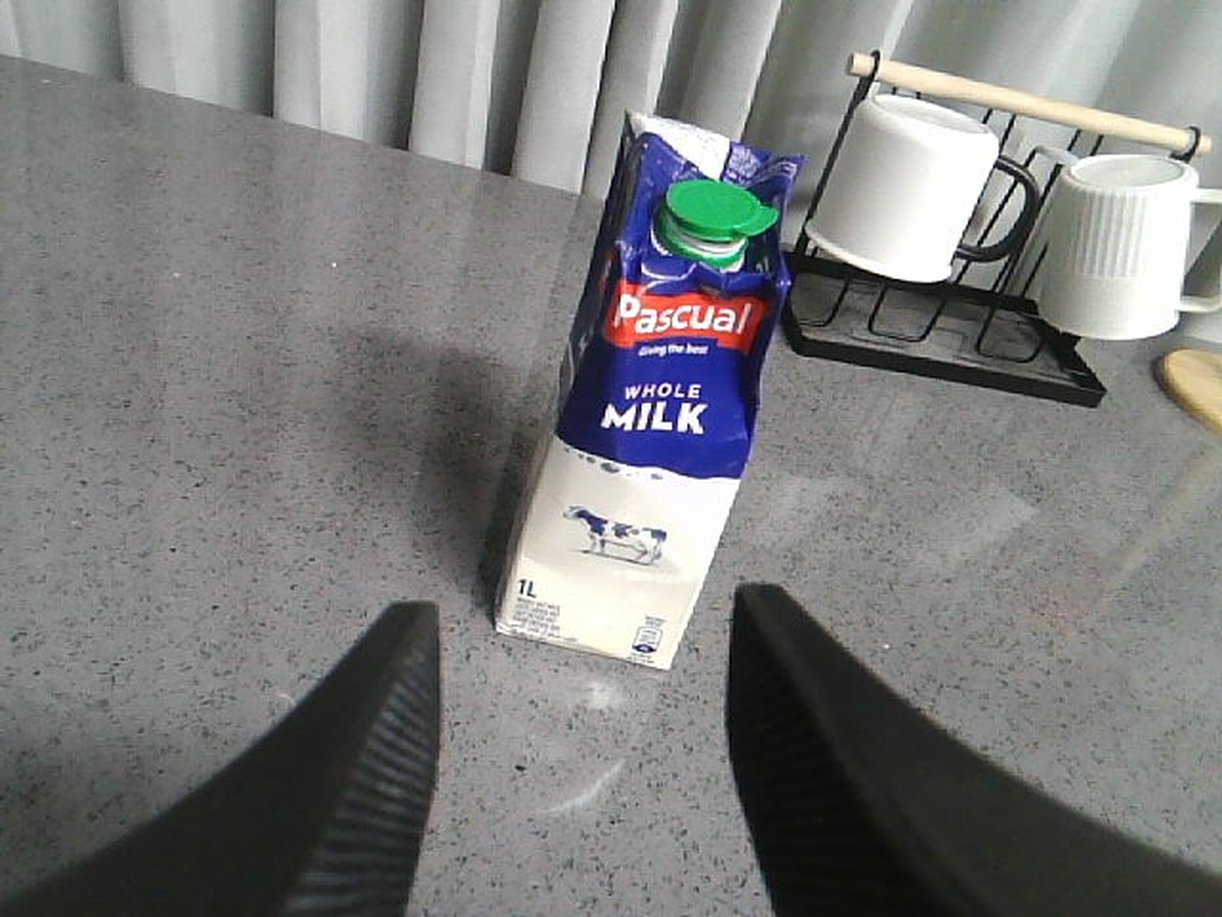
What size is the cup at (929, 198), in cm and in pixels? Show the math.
Physical span ≈ 13.1 cm
Edge pixels: (836, 160), (1025, 237)
Span in pixels = sqrt((1025 - 836)^2 + (237 - 160)^2) = 204 px
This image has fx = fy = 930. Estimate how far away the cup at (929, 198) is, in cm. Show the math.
Depth = focal length * physical span / span in pixels = 930 * 13.1 / 204 = 59.7 cm
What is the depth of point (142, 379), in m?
0.458
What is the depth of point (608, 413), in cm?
30.4
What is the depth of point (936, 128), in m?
0.539
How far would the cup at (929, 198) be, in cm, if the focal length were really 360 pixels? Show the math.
Depth = focal length * physical span / span in pixels = 360 * 13.1 / 204 = 23.1 cm
